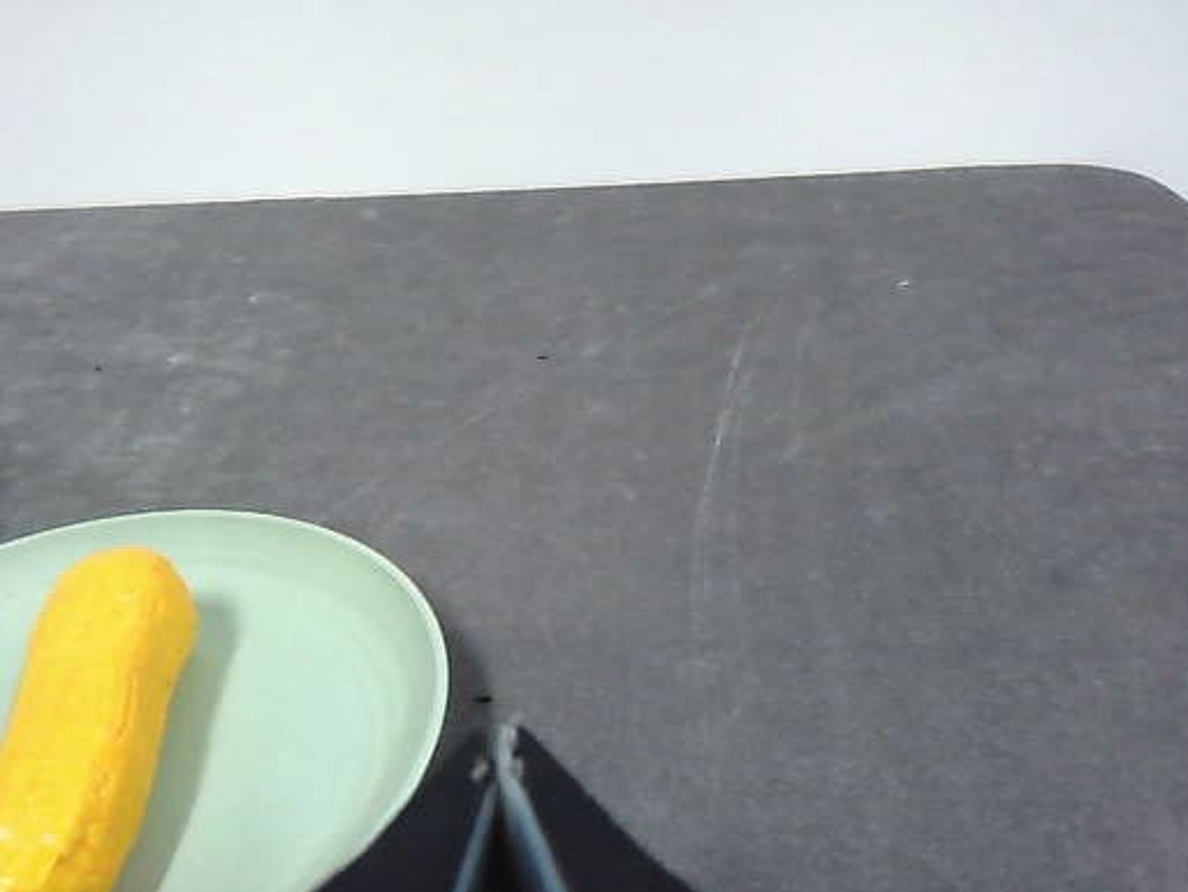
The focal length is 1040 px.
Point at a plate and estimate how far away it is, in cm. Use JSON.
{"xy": [318, 670], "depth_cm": 32.0}
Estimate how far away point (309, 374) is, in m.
0.515
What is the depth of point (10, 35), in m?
0.723
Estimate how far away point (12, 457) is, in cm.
46.3
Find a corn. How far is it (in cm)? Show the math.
Location: (82, 740)
Endpoints: (6, 734), (153, 776)
Span in pixels = √((153 - 6)² + (776 - 734)²) = 153 px
True span ≈ 3.7 cm
Depth = focal length × true span / span in pixels = 1040 × 3.7 / 153 = 25.2 cm
